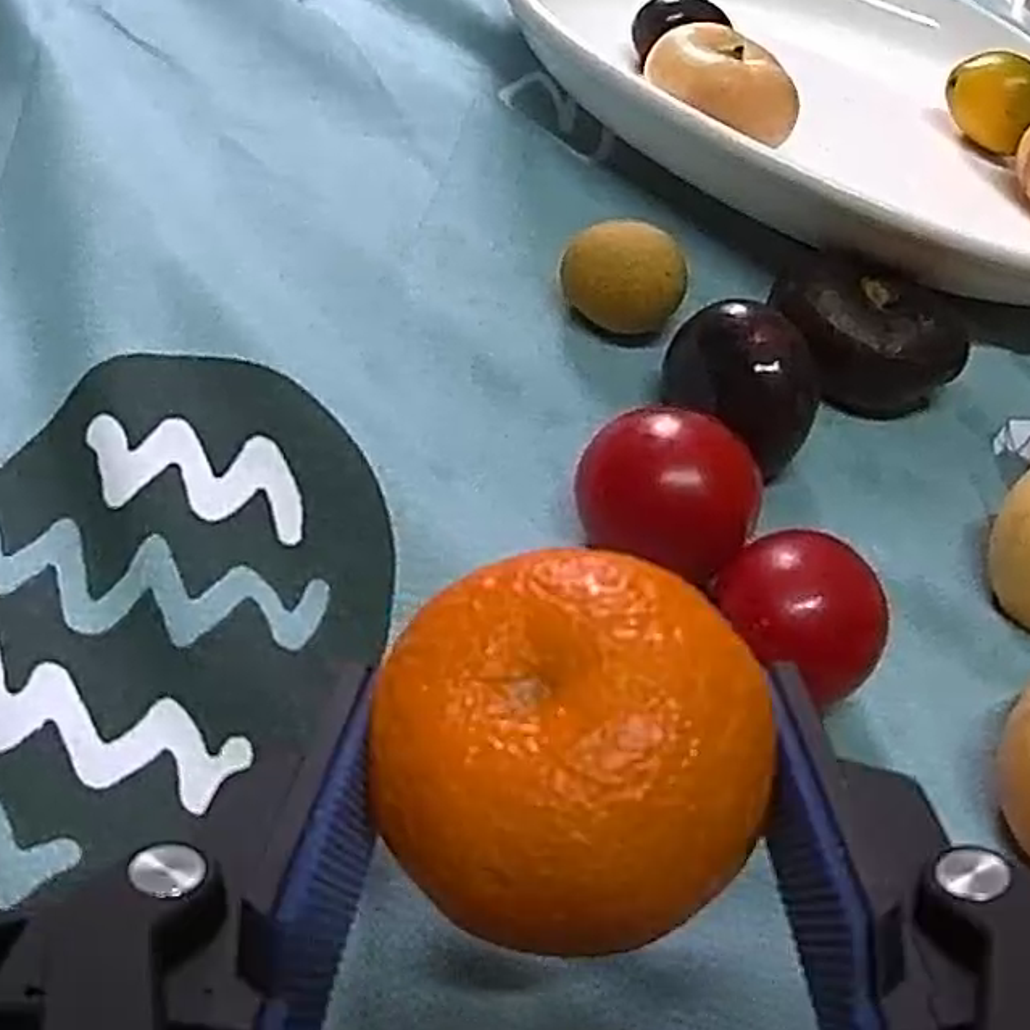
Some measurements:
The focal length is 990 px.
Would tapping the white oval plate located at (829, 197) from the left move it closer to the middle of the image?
No
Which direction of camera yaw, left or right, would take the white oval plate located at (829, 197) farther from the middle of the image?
Left
